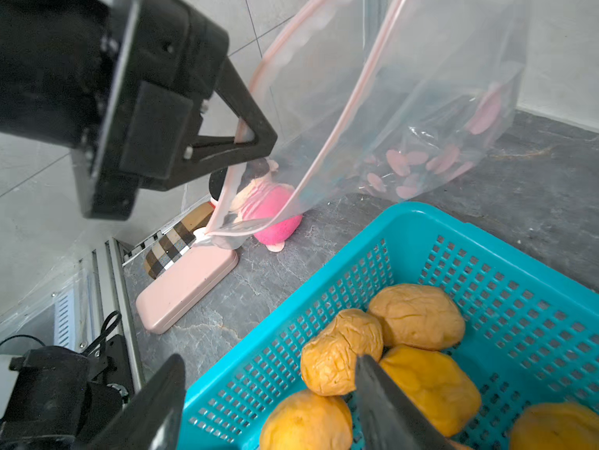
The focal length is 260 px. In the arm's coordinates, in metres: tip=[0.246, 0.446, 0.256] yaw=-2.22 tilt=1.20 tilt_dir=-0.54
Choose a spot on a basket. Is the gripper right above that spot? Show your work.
Basket: at (420, 231)
Going straight down, the gripper lands at: (331, 423)
Gap right in the picture ≈ 0.114 m
Gap up in the picture ≈ 0.143 m
Picture right, in the arm's axes = (cos(yaw), sin(yaw)) = (cos(-2.22), sin(-2.22)) = (-0.605, -0.797)
Picture up, in the arm's axes = (-sin(yaw), cos(yaw)) = (0.797, -0.605)
Move = gap right × picture right + gap up × picture up = 0.114 × (-0.605, -0.797) + 0.143 × (0.797, -0.605) = (0.045, -0.177) m
Goal = tip + move = (0.246, 0.446) + (0.045, -0.177) = (0.291, 0.269) m
Distance to move = √(0.045² + (-0.177)²) = 0.183 m
Lined up (within 0.02 m)? 0.183 ≥ 0.02, so no
